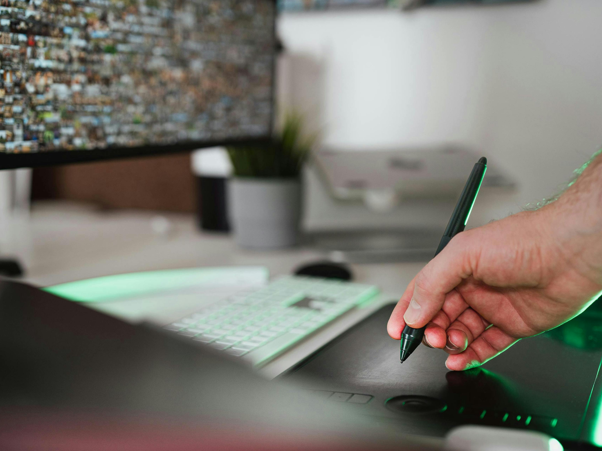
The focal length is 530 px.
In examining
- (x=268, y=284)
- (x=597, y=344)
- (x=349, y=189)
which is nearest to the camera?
(x=597, y=344)

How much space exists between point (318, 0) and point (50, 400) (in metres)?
0.99

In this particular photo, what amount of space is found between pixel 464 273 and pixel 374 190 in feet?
1.59

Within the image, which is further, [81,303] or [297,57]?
[297,57]

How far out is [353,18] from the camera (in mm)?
1047

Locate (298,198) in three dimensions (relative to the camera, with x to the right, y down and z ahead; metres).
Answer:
(0.00, -0.05, 0.90)

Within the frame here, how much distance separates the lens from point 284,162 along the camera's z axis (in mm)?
909

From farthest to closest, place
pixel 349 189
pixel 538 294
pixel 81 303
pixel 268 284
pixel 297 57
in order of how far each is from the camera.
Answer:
pixel 297 57
pixel 349 189
pixel 268 284
pixel 538 294
pixel 81 303

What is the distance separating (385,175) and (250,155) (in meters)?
0.23

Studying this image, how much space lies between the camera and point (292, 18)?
1092 mm

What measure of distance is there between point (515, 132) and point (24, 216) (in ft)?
3.32

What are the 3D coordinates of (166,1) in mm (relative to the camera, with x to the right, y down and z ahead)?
(-157, -261, 626)

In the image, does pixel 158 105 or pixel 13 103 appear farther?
pixel 158 105

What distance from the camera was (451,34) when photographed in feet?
3.26

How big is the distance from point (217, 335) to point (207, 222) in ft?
1.92

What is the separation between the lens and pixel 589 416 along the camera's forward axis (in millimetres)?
306

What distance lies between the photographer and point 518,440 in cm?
26

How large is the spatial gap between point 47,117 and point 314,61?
2.25ft

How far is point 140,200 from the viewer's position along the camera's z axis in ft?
4.04

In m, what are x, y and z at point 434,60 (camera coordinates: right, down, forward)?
(0.25, -0.32, 1.01)

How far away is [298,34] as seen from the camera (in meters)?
1.09

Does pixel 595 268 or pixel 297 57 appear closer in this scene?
pixel 595 268

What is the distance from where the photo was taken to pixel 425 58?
1.02 meters
